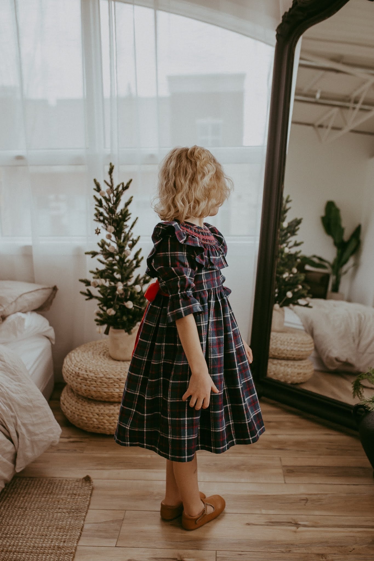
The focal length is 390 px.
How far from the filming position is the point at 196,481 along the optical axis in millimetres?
1260

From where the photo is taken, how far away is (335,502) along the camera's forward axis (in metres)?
1.40

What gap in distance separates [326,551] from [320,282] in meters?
1.07

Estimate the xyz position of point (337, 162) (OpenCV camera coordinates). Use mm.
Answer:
(667, -522, 1735)

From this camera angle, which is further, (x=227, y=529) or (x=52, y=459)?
(x=52, y=459)

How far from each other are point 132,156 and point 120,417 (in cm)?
140

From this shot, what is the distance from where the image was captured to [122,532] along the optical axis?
1.27m

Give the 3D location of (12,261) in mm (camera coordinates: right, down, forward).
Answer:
(-994, -110, 2230)

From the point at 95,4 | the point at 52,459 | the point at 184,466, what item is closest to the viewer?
the point at 184,466

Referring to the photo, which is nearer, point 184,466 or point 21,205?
point 184,466

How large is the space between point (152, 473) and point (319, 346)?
966mm

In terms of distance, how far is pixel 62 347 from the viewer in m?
2.31

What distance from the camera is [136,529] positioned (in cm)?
128

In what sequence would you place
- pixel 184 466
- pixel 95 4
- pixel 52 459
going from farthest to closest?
pixel 95 4, pixel 52 459, pixel 184 466

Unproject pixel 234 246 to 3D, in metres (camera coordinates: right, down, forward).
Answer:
(0.26, -0.19, 2.19)

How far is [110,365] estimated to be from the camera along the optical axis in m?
1.81

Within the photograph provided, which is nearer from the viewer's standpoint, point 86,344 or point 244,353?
point 244,353

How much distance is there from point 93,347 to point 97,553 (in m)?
1.00

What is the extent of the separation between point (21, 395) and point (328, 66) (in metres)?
1.86

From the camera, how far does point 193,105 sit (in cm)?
206

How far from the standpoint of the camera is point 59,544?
1.21 metres

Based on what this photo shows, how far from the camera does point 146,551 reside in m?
1.20

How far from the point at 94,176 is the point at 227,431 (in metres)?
1.49
